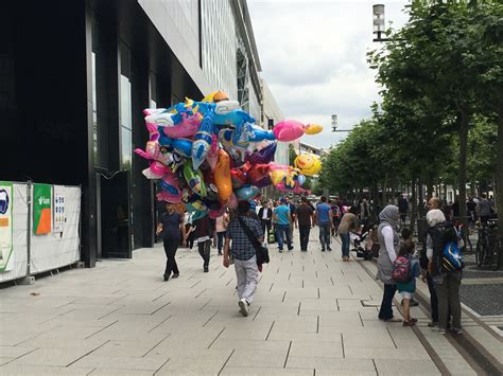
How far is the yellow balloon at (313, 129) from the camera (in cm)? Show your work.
Endpoints: (305, 129), (323, 129)
True span ≈ 28.2 cm
Span in pixels = 323 − 305 = 18 px
Focal length ≈ 570 px
Distance = focal length × true span / span in pixels = 570 × 28.2 / 18 = 893.0 cm
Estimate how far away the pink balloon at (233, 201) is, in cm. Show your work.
Endpoints: (234, 193), (228, 208)
True span ≈ 24.5 cm
Span in pixels = √((234 − 228)² + (208 − 193)²) = 16 px
Distance = focal length × true span / span in pixels = 570 × 24.5 / 16 = 872.8 cm
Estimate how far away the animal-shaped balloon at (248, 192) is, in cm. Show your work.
Endpoints: (236, 197), (259, 188)
True span ≈ 37.6 cm
Span in pixels = √((259 − 236)² + (197 − 188)²) = 25 px
Distance = focal length × true span / span in pixels = 570 × 37.6 / 25 = 857.3 cm
